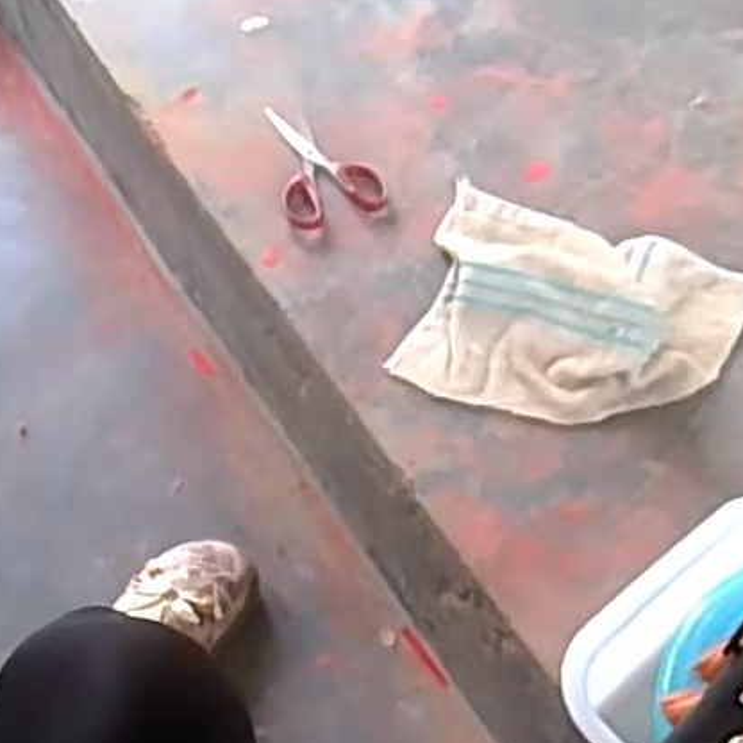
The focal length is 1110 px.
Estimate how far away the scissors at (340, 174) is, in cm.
94.3
